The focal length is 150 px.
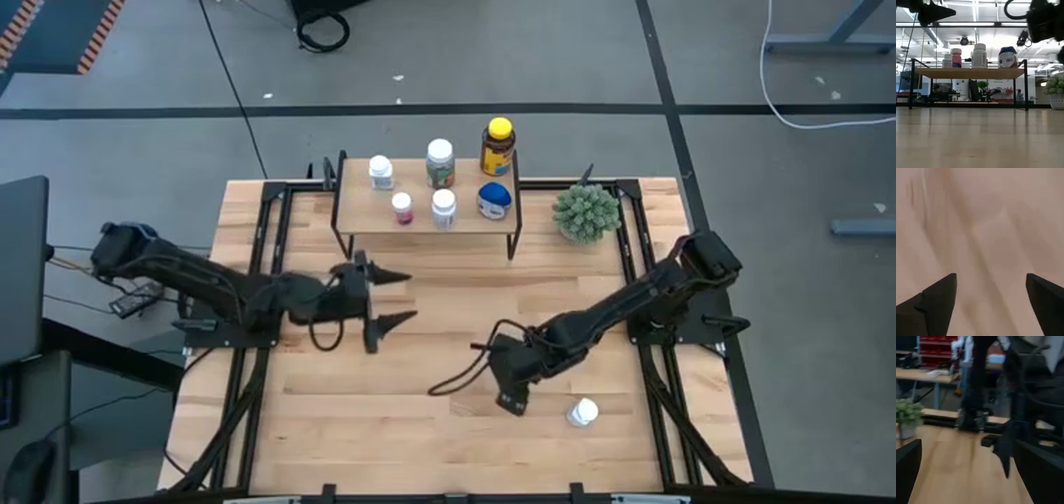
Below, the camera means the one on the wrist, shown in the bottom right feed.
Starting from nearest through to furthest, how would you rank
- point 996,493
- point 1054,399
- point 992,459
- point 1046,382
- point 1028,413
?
1. point 1054,399
2. point 1046,382
3. point 1028,413
4. point 996,493
5. point 992,459

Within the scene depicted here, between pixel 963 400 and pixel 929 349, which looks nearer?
pixel 963 400

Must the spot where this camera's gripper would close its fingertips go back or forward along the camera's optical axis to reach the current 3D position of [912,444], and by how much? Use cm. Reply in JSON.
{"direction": "back", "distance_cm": 2.2}

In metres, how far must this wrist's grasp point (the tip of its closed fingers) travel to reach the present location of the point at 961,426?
0.54

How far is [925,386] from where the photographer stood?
3.70 meters

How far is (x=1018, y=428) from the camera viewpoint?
1.014 feet

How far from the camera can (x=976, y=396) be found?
0.59 meters

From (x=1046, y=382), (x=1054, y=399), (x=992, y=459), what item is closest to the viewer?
(x=1054, y=399)

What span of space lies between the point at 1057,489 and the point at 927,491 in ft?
1.17

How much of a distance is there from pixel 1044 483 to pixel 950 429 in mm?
589

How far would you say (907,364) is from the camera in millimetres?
2538

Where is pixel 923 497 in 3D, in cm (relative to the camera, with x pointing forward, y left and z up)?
(34.1, 13.4, -18.5)

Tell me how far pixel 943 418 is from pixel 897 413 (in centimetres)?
25.2

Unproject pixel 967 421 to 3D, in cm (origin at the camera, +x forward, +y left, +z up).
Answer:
(64.6, 5.4, -0.7)

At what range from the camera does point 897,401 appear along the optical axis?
19.74 inches

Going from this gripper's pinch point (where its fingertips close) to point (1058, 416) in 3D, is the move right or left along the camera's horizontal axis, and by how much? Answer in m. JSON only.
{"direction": "right", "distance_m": 0.124}

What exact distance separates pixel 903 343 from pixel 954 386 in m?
1.69

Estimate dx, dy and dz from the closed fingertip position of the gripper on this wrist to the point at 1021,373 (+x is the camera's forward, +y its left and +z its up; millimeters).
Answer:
(180, -82, 105)

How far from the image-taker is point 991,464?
0.48 m

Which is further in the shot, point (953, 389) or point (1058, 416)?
point (953, 389)

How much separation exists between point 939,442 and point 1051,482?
513 millimetres

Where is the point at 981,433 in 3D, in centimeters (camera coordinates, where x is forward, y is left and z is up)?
(65.8, -0.5, -5.7)

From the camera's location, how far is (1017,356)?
303 millimetres

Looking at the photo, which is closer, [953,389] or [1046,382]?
[1046,382]

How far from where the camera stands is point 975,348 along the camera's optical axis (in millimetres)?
502

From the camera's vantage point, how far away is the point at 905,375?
2.01m

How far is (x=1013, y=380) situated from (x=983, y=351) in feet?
0.85
